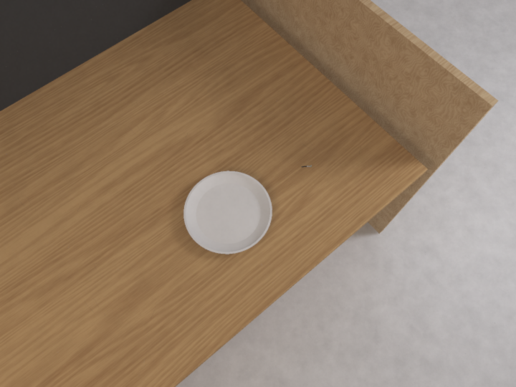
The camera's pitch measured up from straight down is 23 deg.
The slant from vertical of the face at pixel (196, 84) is 90 deg.
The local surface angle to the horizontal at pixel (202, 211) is 0 deg.
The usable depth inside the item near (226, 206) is 1.3 centimeters.
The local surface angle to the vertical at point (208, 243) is 63 deg.
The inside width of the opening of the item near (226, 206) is 19.9 centimeters.
